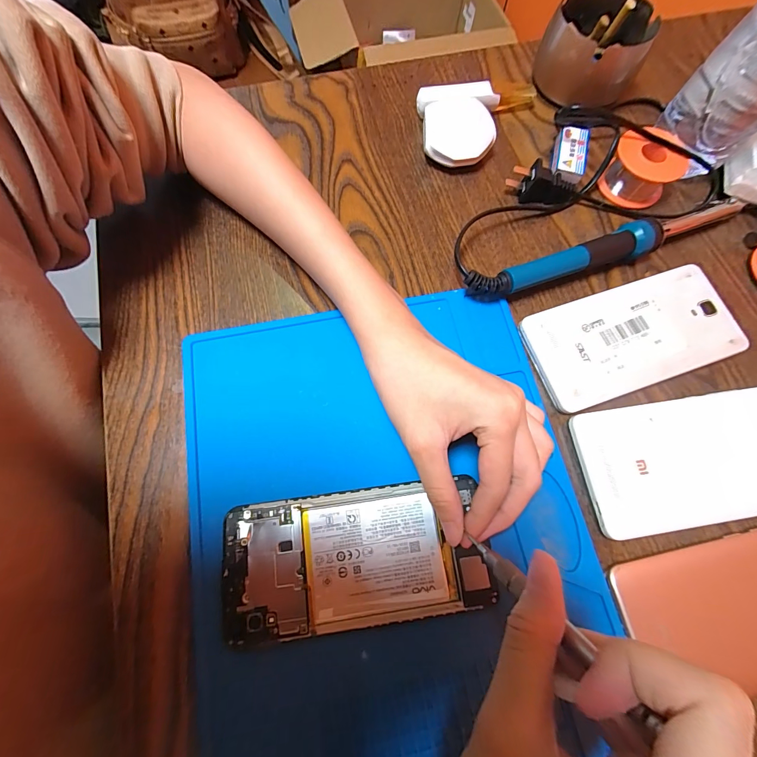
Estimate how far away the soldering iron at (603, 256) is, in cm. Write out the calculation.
Edge pixels: (465, 292), (745, 207)
Real size across the view ≈ 21.8 cm
Apparent size = √((745 − 465)² + (292 − 207)²) = 293 px
Focal length ≈ 350 px
Distance from the camera = focal length × real size / apparent size = 350 × 21.8 / 293 = 26.0 cm
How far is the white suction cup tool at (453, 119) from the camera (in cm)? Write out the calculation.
Edge pixels: (459, 83), (459, 167)
Real size across the view ≈ 7.2 cm
Apparent size = 167 − 83 = 84 px
Distance from the camera = focal length × real size / apparent size = 350 × 7.2 / 84 = 30.0 cm
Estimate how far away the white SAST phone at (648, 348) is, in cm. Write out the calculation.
Edge pixels: (535, 370), (723, 301)
Real size across the view ≈ 13.9 cm
Apparent size = √((723 − 535)² + (370 − 301)²) = 200 px
Distance from the camera = focal length × real size / apparent size = 350 × 13.9 / 200 = 24.3 cm
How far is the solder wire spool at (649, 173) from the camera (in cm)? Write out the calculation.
Edge pixels: (666, 130), (626, 209)
Real size across the view ≈ 7.2 cm
Apparent size = √((666 − 626)² + (209 − 130)²) = 89 px
Distance from the camera = focal length × real size / apparent size = 350 × 7.2 / 89 = 28.3 cm
